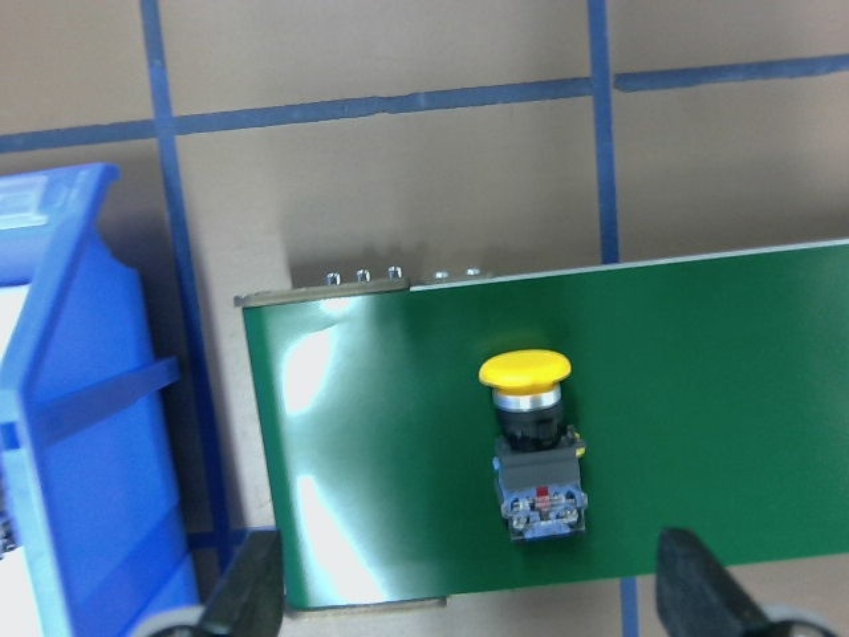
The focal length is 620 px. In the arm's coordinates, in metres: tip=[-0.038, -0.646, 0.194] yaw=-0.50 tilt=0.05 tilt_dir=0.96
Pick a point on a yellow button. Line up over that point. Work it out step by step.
Yellow button: at (523, 372)
Where the gripper would land: (455, 425)
Gap right in the image ≈ 0.030 m
Gap up in the image ≈ 0.028 m
Image right, in the arm's axes = (cos(yaw), sin(yaw)) = (cos(-0.50), sin(-0.50)) = (0.878, -0.479)
Image up, in the arm's axes = (-sin(yaw), cos(yaw)) = (0.479, 0.878)
Move = gap right · image right + gap up · image up = 0.030 · (0.878, -0.479) + 0.028 · (0.479, 0.878) = (0.040, 0.010) m
Target = tip + move = (-0.038, -0.646) + (0.040, 0.010) = (0.002, -0.636) m
Length of the move = √(0.040² + 0.010²) = 0.041 m
Already lined up (within 0.02 m)? 0.041 ≥ 0.02, so no
